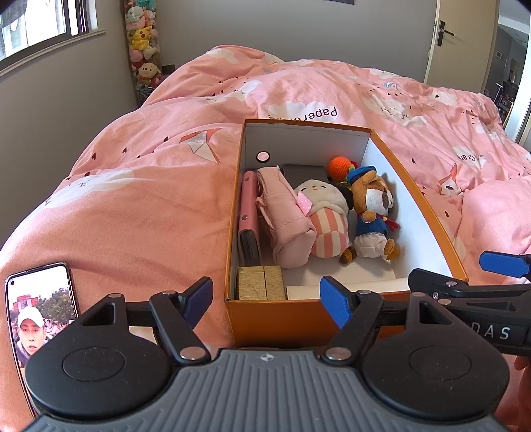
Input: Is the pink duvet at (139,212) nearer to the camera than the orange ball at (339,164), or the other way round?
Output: The pink duvet
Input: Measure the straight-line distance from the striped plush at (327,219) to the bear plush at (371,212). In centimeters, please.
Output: 5.9 cm
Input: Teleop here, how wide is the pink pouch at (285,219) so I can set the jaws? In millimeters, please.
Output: 49 mm
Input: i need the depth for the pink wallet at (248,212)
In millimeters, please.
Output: 262 mm
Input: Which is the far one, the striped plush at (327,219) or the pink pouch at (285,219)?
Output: The striped plush
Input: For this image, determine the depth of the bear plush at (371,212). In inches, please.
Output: 11.3 in
